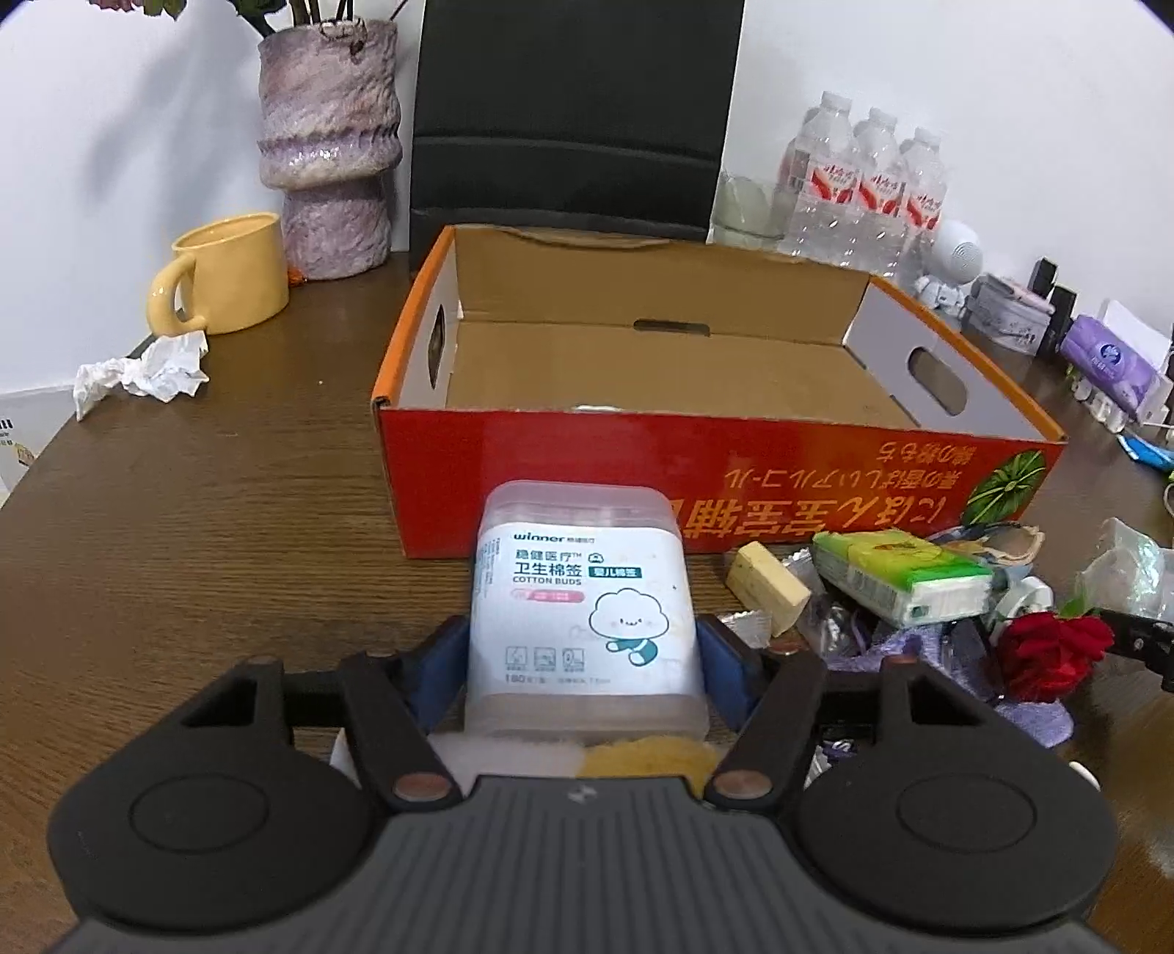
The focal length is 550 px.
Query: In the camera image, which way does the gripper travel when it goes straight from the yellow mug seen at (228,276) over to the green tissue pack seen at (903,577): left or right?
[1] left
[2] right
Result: [2] right
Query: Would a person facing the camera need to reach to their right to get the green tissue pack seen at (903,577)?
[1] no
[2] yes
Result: [1] no
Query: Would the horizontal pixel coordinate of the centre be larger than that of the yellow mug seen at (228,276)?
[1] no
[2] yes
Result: [2] yes
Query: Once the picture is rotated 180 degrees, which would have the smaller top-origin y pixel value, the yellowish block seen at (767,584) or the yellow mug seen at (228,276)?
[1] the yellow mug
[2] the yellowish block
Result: [2] the yellowish block
